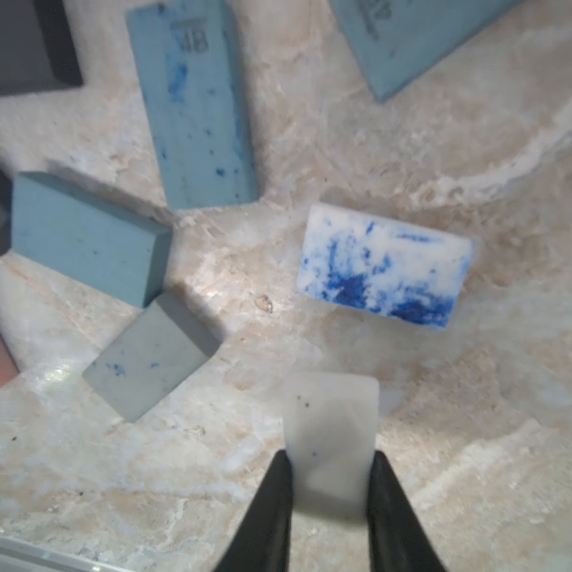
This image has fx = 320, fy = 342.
**Question:** Across, is the grey eraser at <164, 346> bigger than 5 centimetres? True or false?
**Answer:** False.

**Question:** The grey eraser at <164, 346> — real length?
**Answer:** 4.5 centimetres or so.

**Question:** Estimate how far from the lens the grey eraser at <164, 346> is.
**Answer:** The camera is 10.5 centimetres from the grey eraser at <164, 346>.

